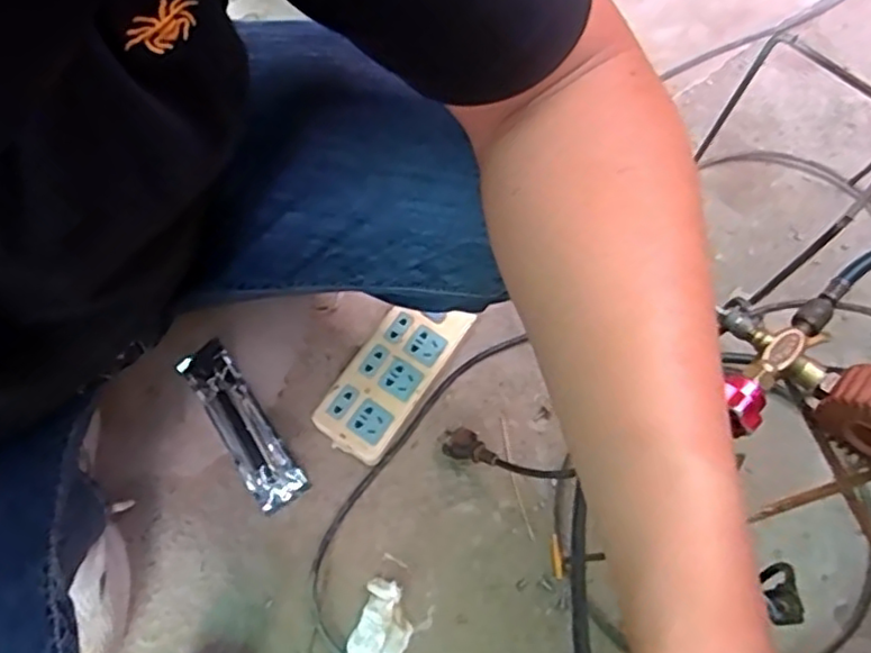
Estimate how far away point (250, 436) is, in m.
0.683
